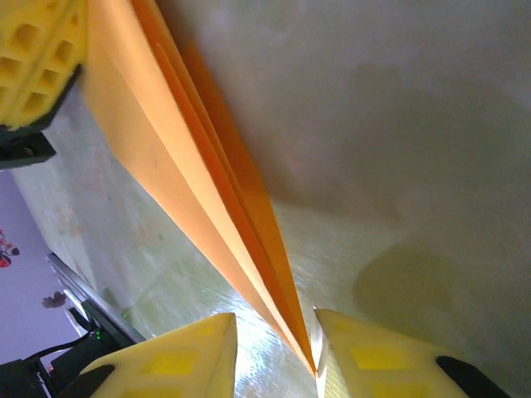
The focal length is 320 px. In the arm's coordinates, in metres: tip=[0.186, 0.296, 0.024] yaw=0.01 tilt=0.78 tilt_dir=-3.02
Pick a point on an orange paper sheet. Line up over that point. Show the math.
Orange paper sheet: at (163, 118)
Going straight down, the gripper lands at: (302, 301)
Offset right in the image ≈ -0.047 m
Offset up in the image ≈ 0.051 m
Image right, in the arm's axes = (cos(yaw), sin(yaw)) = (cos(0.01), sin(0.01)) = (1.000, 0.010)
Image up, in the arm's axes = (-sin(yaw), cos(yaw)) = (-0.010, 1.000)
Move = offset right · image right + offset up · image up = -0.047 · (1.000, 0.010) + 0.051 · (-0.010, 1.000) = (-0.048, 0.051) m
Target = tip + move = (0.186, 0.296) + (-0.048, 0.051) = (0.138, 0.347) m
Distance to move = √((-0.048)² + 0.051²) = 0.070 m
Lined up before moving (within 0.02 m)? 0.070 ≥ 0.02, so no
